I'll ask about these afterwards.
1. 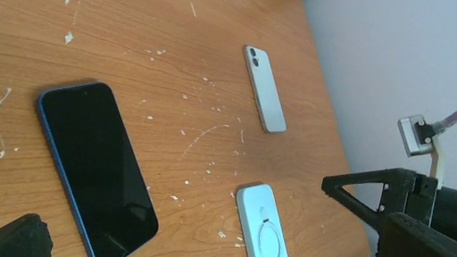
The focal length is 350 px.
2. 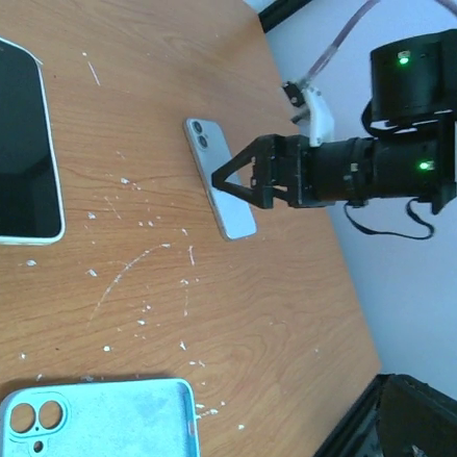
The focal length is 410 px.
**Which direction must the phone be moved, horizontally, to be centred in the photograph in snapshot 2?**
right

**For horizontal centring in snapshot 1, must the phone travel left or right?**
right

